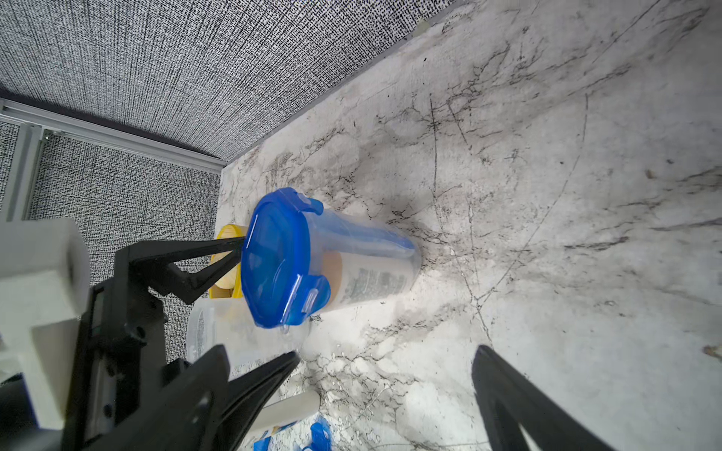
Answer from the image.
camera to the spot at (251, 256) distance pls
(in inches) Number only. 7.4
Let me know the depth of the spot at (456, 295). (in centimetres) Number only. 22.2
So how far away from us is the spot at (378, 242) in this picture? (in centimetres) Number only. 20.6
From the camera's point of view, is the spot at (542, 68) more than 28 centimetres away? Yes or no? No.
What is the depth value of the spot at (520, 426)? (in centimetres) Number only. 7.5
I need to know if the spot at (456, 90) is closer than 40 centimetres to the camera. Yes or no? Yes.
